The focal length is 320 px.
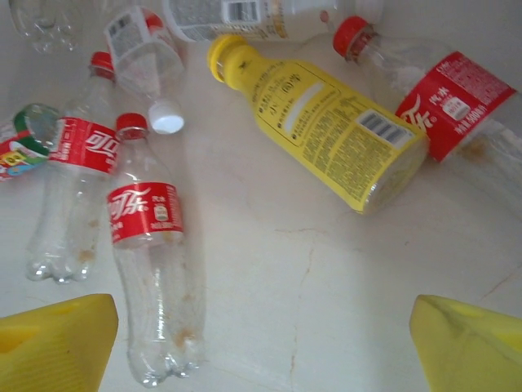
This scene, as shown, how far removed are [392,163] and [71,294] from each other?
35.6cm

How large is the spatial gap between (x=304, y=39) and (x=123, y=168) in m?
0.202

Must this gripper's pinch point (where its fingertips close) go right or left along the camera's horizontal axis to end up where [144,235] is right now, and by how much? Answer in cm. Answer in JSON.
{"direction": "left", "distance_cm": 9.7}

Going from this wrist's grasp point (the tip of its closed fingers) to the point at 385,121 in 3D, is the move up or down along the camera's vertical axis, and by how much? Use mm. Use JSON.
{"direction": "up", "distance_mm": 81}

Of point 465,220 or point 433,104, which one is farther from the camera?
point 465,220

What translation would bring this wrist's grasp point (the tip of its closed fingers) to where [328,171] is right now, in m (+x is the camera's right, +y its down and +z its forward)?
(0.045, -0.050, 0.121)

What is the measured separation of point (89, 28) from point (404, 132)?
16.82 inches

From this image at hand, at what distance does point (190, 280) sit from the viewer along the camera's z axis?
30.6cm

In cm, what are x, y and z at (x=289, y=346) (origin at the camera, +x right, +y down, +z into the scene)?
(2.5, 12.5, 26.5)

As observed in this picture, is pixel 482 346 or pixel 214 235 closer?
pixel 482 346

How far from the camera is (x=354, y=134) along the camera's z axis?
0.201 m

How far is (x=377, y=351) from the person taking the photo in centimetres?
24.2

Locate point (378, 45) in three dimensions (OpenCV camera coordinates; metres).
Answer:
(0.090, -0.113, 0.240)

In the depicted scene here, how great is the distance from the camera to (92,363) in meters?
0.083

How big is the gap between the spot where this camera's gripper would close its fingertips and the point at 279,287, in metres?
0.188

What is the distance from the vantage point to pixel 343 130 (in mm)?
205

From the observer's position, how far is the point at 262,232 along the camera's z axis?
290mm

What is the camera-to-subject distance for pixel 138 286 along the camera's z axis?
0.880 feet

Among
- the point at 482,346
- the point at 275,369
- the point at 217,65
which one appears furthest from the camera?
the point at 217,65

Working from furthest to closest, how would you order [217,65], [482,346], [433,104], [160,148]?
[160,148], [217,65], [433,104], [482,346]

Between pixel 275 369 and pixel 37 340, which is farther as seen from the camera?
pixel 275 369

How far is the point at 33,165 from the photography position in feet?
1.238

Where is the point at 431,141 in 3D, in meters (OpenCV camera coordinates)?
(0.115, -0.037, 0.213)

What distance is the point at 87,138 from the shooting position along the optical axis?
1.027ft

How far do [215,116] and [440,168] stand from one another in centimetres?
21.2

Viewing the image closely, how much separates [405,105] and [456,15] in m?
0.120

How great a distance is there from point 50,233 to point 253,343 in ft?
0.747
